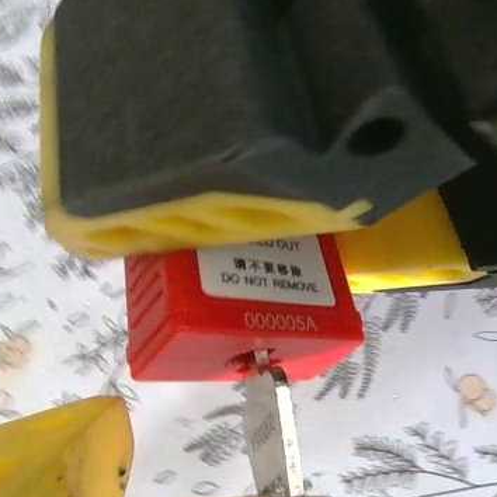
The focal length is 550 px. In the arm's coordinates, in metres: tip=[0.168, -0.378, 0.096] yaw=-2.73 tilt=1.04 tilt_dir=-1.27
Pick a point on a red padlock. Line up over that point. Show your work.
Red padlock: pixel (212, 306)
Going straight down, the gripper lands at: (279, 484)
Error right in the picture ≈ -0.022 m
Error up in the picture ≈ 0.013 m
Picture right, in the arm's axes = (cos(yaw), sin(yaw)) = (cos(-2.73), sin(-2.73)) = (-0.916, -0.400)
Picture up, in the arm's axes = (-sin(yaw), cos(yaw)) = (0.400, -0.916)
Move = error right * picture right + error up * picture up = -0.022 * (-0.916, -0.400) + 0.013 * (0.400, -0.916) = (0.025, -0.003) m
Target = tip + move = (0.168, -0.378) + (0.025, -0.003) = (0.193, -0.381) m
Distance to move = sqrt(0.025^2 + (-0.003)^2) = 0.025 m
Lined up already (within 0.02 m)? 0.025 >= 0.02, so no
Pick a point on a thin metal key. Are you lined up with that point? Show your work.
Thin metal key: pixel (268, 419)
Going straight down, the gripper lands at: (279, 484)
Error right in the picture ≈ -0.012 m
Error up in the picture ≈ -0.002 m
Picture right, in the arm's axes = (cos(yaw), sin(yaw)) = (cos(-2.73), sin(-2.73)) = (-0.916, -0.400)
Picture up, in the arm's axes = (-sin(yaw), cos(yaw)) = (0.400, -0.916)
Move = error right * picture right + error up * picture up = -0.012 * (-0.916, -0.400) + (-0.002) * (0.400, -0.916) = (0.010, 0.007) m
Target = tip + move = (0.168, -0.378) + (0.010, 0.007) = (0.178, -0.371) m
Distance to move = sqrt(0.010^2 + 0.007^2) = 0.012 m
Lined up (within 0.02 m)? 0.012 < 0.02, so yes
